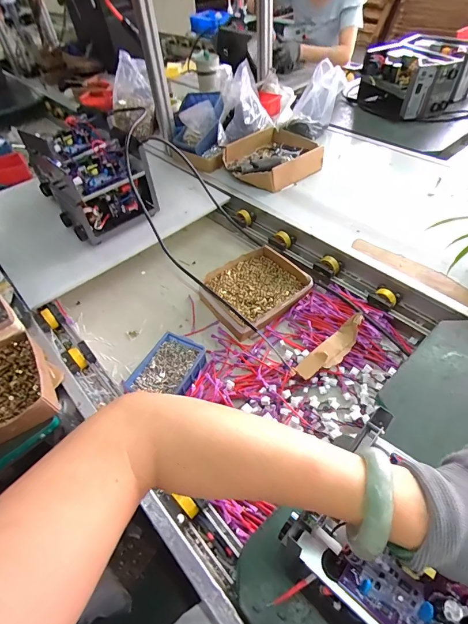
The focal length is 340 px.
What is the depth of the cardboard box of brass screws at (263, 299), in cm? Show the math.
Edge pixels: (216, 318), (289, 260)
True size: about 22.2 cm
Size in pixels = sqrt((289 - 216)^2 + (318 - 260)^2) = 93 px
Distance = focal length * true size / size in pixels = 340 * 22.2 / 93 = 81.2 cm
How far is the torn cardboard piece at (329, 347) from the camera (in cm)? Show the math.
Edge pixels: (298, 375), (363, 317)
True size: about 17.1 cm
Size in pixels = sqrt((363 - 298)^2 + (375 - 317)^2) = 87 px
Distance = focal length * true size / size in pixels = 340 * 17.1 / 87 = 66.8 cm
